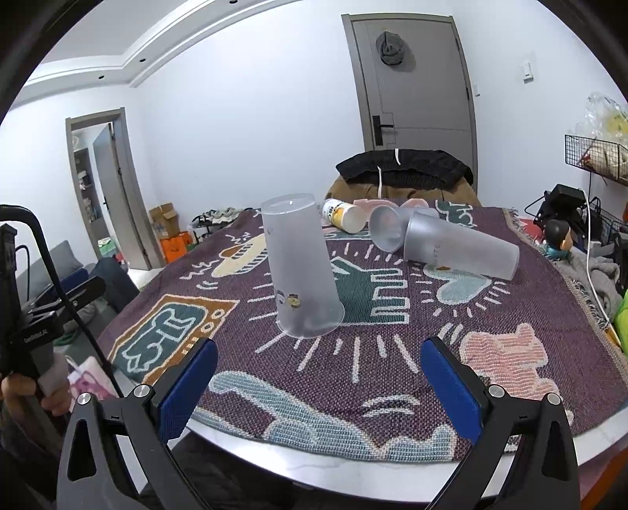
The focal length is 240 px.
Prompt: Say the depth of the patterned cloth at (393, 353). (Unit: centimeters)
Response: Roughly 23.7 centimeters from the viewpoint.

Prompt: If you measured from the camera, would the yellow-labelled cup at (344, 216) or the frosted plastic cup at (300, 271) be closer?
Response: That would be the frosted plastic cup.

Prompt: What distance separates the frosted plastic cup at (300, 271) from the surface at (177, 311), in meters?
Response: approx 0.259 meters

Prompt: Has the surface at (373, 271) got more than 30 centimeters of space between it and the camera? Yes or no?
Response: Yes

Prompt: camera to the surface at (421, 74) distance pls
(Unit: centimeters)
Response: Around 122.4 centimeters.

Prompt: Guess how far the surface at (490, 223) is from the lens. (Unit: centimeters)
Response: About 48.0 centimeters.

